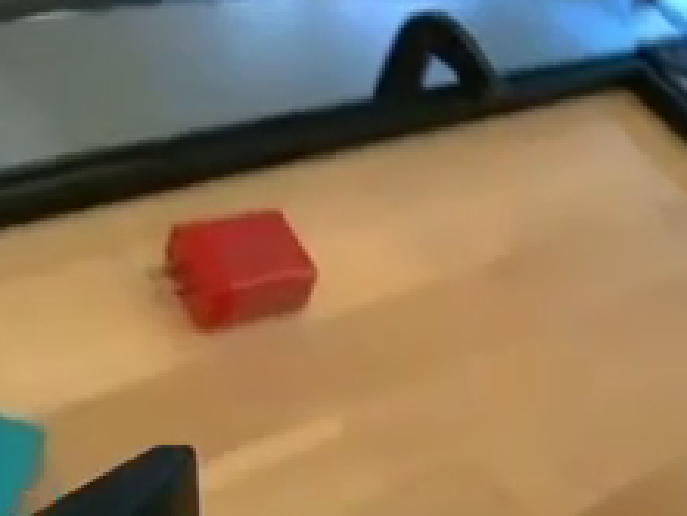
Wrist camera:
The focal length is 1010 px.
Need depth of point x=638, y=10 from the camera.
1. 6 ft
2. 24 ft
3. 15 ft
4. 9 ft
Answer: 4
Is the distance from the camera to point x=576, y=17 greater than the distance to point x=69, y=172?
1. Yes
2. No
Answer: 1
Looking at this photo, would you say point x=141, y=38 is nearer to the camera than point x=125, y=439?
1. Yes
2. No
Answer: 2
